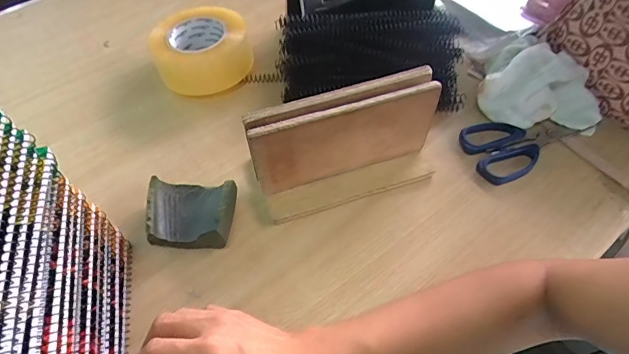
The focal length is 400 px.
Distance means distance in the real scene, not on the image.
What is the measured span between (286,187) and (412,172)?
0.146 metres

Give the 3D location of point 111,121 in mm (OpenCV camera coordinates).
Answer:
(-268, -74, 532)

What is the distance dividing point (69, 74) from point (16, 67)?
0.294 ft

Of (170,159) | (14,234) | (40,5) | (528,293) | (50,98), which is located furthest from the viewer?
(40,5)

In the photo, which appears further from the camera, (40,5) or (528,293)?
(40,5)

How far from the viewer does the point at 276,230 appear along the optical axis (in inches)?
16.87

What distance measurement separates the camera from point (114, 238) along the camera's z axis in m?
0.402

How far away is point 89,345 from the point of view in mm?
312

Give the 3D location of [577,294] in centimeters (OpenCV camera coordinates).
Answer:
(19.9, 9.0, 30.6)

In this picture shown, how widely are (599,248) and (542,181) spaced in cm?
9.2

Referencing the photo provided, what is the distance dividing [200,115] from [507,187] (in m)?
0.392

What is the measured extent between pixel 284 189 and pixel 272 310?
0.425 feet

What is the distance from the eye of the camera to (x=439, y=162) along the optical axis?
475mm

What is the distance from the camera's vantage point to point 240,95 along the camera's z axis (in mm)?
550

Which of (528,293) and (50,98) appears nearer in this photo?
(528,293)

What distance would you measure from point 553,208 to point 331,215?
9.96 inches

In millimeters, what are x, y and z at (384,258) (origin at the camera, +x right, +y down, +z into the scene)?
(72, 84, 418)

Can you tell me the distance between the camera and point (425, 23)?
51.8 centimetres

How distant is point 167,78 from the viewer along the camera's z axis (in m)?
0.543

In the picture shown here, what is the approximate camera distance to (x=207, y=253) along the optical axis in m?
0.423

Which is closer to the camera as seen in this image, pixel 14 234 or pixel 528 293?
pixel 14 234

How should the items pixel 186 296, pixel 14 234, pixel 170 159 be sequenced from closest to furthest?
pixel 14 234 < pixel 186 296 < pixel 170 159

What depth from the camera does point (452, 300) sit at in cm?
32.4
